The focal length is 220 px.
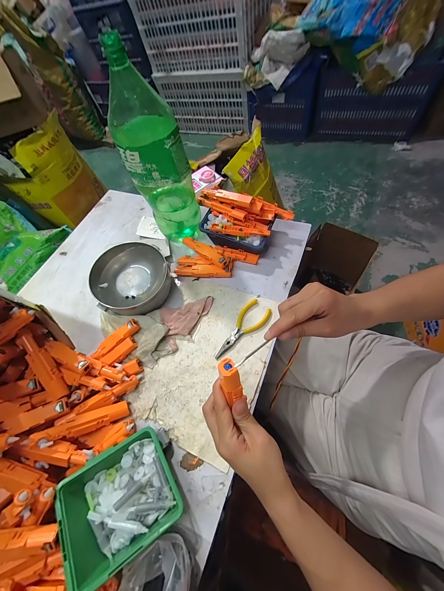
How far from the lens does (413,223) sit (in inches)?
46.61

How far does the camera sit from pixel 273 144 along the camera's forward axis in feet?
5.33

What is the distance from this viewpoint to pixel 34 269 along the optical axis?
573 mm

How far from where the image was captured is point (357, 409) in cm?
36.4

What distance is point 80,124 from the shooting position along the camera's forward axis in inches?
70.99

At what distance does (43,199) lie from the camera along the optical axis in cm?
89.0

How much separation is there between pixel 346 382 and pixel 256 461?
27.6 cm

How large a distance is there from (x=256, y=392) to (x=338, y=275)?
0.97 m

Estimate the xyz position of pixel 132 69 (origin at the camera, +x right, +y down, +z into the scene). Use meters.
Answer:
(-0.121, -0.305, 0.304)

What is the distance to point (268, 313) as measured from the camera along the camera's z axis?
1.352 feet

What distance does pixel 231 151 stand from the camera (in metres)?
0.73

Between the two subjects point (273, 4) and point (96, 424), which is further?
point (273, 4)

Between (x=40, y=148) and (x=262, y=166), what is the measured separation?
77.9 cm

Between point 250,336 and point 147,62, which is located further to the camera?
point 147,62

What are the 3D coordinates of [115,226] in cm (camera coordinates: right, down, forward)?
(-28.3, -18.3, 59.5)

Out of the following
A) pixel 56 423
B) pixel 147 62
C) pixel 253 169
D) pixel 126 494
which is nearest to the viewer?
pixel 126 494

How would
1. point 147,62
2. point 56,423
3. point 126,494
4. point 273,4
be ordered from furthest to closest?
1. point 147,62
2. point 273,4
3. point 56,423
4. point 126,494

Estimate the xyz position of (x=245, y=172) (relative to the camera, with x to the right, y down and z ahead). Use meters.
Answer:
(0.061, -0.317, 0.580)

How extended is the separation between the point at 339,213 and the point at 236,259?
112.0 cm

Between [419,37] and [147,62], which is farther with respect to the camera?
[147,62]

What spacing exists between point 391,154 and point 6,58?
183.1cm

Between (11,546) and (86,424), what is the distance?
0.396 ft

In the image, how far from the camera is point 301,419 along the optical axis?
0.45 meters
